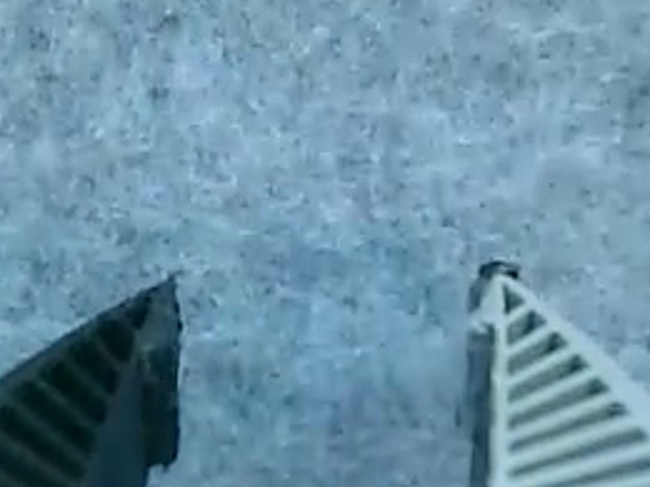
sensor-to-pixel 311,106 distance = 4.9 inches.
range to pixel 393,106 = 4.9 inches.
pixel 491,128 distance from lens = 4.9 inches.
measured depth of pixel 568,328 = 4.4 inches.
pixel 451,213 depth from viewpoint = 4.9 inches.
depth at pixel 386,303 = 4.9 inches.
